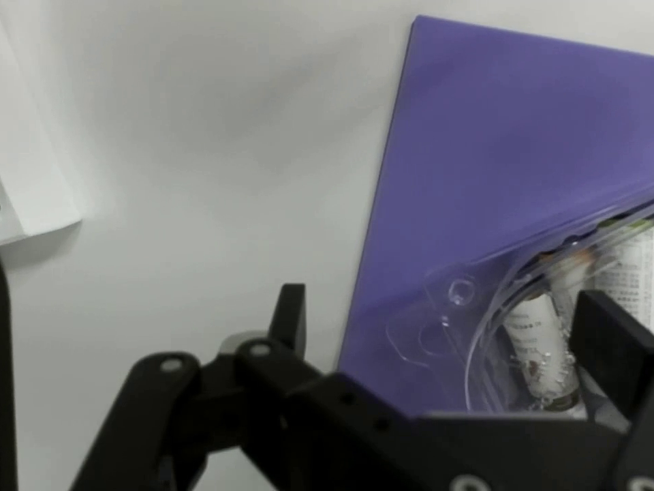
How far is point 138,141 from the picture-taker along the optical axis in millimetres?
270

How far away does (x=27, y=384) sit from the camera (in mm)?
329

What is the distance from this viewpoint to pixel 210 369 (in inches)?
4.62

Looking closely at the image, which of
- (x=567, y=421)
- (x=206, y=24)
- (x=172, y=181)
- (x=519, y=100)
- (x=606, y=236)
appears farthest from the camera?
(x=172, y=181)

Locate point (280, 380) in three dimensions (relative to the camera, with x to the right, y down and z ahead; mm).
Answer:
(-10, 28, 104)

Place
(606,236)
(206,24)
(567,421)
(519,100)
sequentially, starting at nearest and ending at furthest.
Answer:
(567,421)
(606,236)
(519,100)
(206,24)

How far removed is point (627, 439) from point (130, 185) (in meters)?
0.26

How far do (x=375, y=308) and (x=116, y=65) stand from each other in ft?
0.60

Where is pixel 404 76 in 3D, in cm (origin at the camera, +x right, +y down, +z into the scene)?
(3.6, -7.9, 23.2)

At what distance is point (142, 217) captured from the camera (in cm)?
28.1

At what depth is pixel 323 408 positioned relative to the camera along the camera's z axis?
0.09m

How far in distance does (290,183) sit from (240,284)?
64 mm

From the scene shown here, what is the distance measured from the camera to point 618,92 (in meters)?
0.21

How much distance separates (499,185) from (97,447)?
0.20 meters

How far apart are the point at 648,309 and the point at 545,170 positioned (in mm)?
75

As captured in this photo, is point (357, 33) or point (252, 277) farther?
point (252, 277)

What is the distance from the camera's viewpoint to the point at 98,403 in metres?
0.32

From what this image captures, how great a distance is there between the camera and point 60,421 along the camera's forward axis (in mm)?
331

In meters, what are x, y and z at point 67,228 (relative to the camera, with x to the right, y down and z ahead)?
(-0.148, -0.010, 0.292)

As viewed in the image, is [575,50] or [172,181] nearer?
[575,50]

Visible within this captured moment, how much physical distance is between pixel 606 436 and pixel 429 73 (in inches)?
7.13

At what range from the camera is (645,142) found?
0.711 ft

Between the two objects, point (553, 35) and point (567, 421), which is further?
point (553, 35)
